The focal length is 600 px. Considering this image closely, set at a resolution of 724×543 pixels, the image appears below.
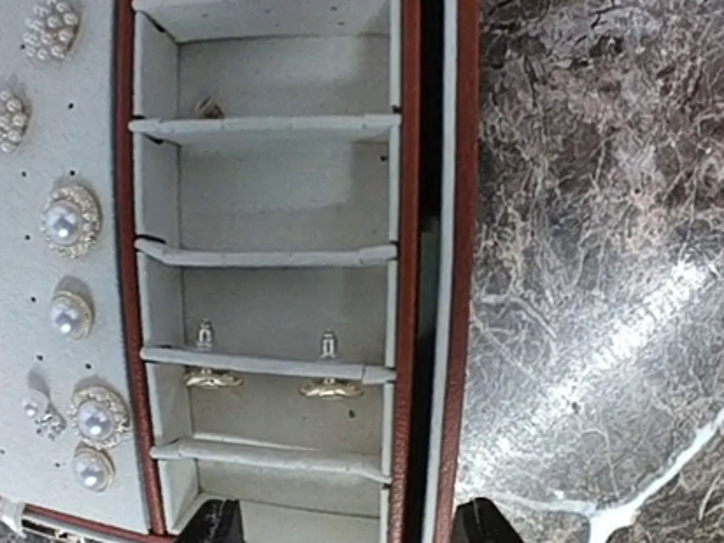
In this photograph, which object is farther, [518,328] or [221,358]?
[518,328]

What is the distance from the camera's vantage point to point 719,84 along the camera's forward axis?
149 mm

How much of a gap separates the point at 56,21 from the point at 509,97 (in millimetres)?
118

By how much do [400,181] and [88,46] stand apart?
0.233 ft

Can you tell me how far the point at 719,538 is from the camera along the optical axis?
0.180 metres

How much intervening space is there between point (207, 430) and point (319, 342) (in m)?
0.037

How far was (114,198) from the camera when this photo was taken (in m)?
0.117

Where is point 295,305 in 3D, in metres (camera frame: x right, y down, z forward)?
(-0.014, 0.007, 0.124)

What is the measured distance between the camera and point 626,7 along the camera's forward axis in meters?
0.149

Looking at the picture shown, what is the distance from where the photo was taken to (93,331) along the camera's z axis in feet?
0.405

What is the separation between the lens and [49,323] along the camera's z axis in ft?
0.408

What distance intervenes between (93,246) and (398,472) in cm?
7.9

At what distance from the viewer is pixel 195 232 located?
12.7cm

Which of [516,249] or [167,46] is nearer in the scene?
[167,46]

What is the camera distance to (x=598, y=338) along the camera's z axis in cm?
17.1

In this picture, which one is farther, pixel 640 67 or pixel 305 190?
pixel 640 67

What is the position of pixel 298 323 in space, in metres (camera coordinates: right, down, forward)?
(-0.013, 0.011, 0.124)

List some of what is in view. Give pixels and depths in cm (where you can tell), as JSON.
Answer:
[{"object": "red-brown box", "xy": [440, 153]}, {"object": "mixed jewelry", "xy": [63, 218], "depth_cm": 11.8}]
